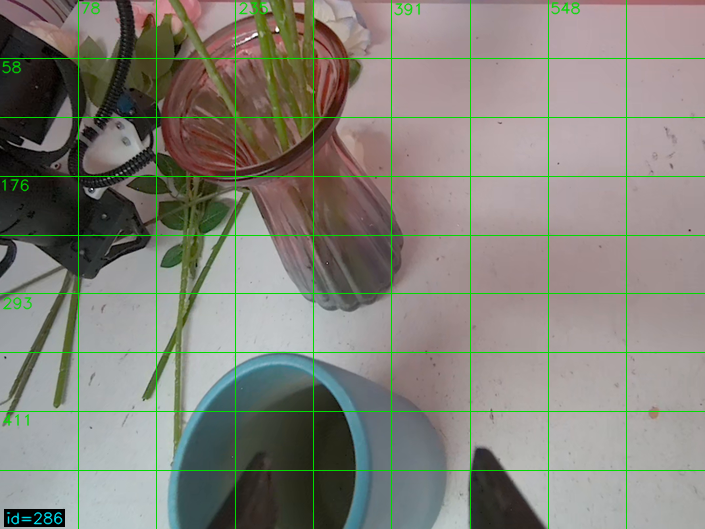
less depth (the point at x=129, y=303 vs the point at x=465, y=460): The point at x=465, y=460.
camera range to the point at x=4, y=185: 12 inches.
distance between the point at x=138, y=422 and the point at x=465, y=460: 11 inches.
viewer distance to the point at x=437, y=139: 17 inches.
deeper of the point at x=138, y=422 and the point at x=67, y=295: The point at x=67, y=295.
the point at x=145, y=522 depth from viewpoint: 15 inches.
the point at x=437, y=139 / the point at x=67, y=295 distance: 16 inches.
